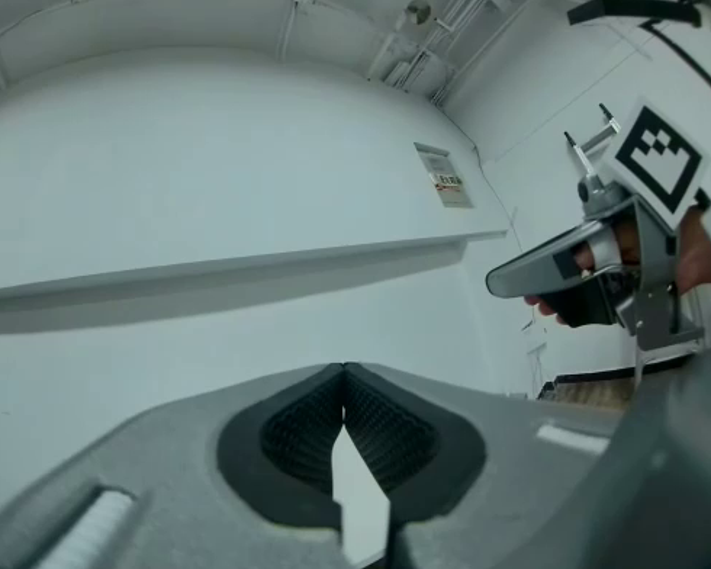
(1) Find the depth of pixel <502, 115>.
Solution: I'd estimate 1.36 meters.
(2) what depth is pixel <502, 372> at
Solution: 1.38 meters or so.
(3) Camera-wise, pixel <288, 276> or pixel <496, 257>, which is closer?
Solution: Pixel <288, 276> is closer to the camera.
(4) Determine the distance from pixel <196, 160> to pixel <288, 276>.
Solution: It's about 0.62 meters.
